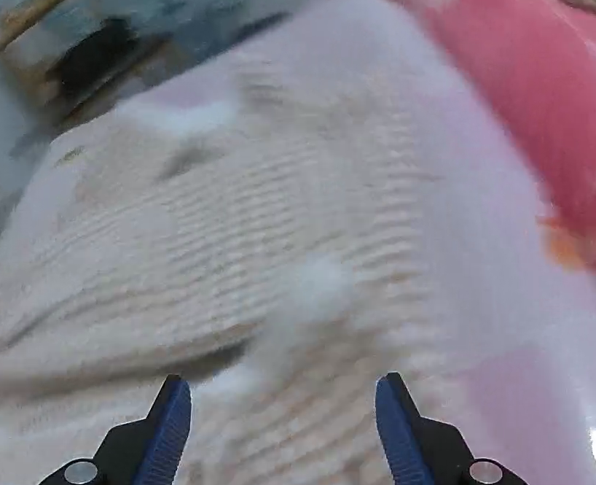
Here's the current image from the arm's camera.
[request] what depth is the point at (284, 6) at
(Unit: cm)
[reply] 168.9 centimeters
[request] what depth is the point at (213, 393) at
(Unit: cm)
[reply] 21.3 centimeters
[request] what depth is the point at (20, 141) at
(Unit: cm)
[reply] 160.5 centimeters
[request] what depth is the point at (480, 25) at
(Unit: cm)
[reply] 33.4 centimeters
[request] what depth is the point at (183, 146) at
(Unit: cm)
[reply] 41.5 centimeters
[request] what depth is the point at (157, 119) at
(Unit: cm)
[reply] 45.6 centimeters
